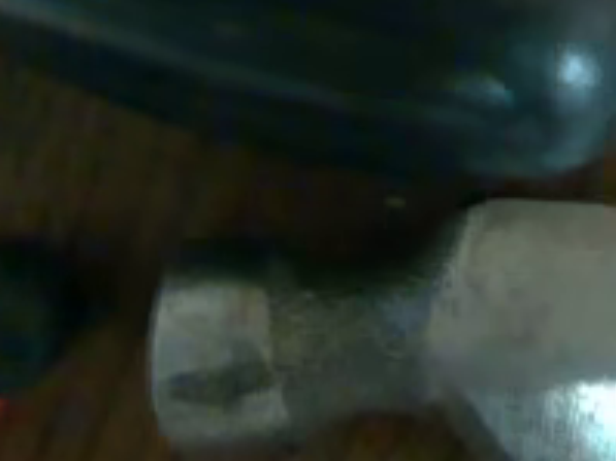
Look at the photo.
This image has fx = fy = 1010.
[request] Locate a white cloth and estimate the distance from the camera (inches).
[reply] No white cloth in this image.
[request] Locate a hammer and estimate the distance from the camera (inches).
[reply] [537, 366], 2.5 in
